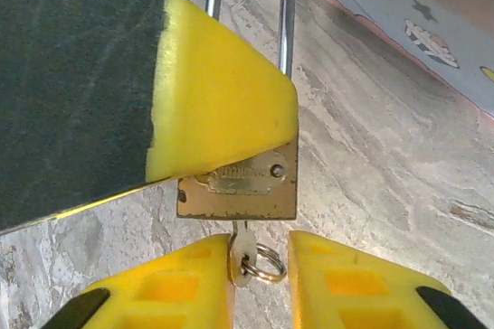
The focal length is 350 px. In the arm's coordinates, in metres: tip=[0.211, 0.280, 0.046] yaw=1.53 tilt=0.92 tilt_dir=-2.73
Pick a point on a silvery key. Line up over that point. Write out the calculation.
Silvery key: pixel (242, 249)
Where the gripper would land: (263, 250)
Offset right in the image ≈ -0.002 m
Offset up in the image ≈ 0.000 m
Image right, in the arm's axes = (cos(yaw), sin(yaw)) = (cos(1.53), sin(1.53)) = (0.041, 0.999)
Image up, in the arm's axes = (-sin(yaw), cos(yaw)) = (-0.999, 0.041)
Move = offset right × image right + offset up × image up = -0.002 × (0.041, 0.999) + 0.000 × (-0.999, 0.041) = (0.000, -0.002) m
Target = tip + move = (0.211, 0.280) + (0.000, -0.002) = (0.211, 0.278) m
Distance to move = √(0.000² + (-0.002)²) = 0.002 m
Lined up before the move (within 0.02 m)? 0.002 < 0.02, so yes
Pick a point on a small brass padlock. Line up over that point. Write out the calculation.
Small brass padlock: pixel (241, 189)
Where the gripper would land: (263, 250)
Offset right in the image ≈ 0.002 m
Offset up in the image ≈ 0.014 m
Image right, in the arm's axes = (cos(yaw), sin(yaw)) = (cos(1.53), sin(1.53)) = (0.041, 0.999)
Image up, in the arm's axes = (-sin(yaw), cos(yaw)) = (-0.999, 0.041)
Move = offset right × image right + offset up × image up = 0.002 × (0.041, 0.999) + 0.014 × (-0.999, 0.041) = (-0.014, 0.003) m
Target = tip + move = (0.211, 0.280) + (-0.014, 0.003) = (0.197, 0.283) m
Distance to move = √((-0.014)² + 0.003²) = 0.014 m
Lined up before the move (within 0.02 m)? 0.014 < 0.02, so yes
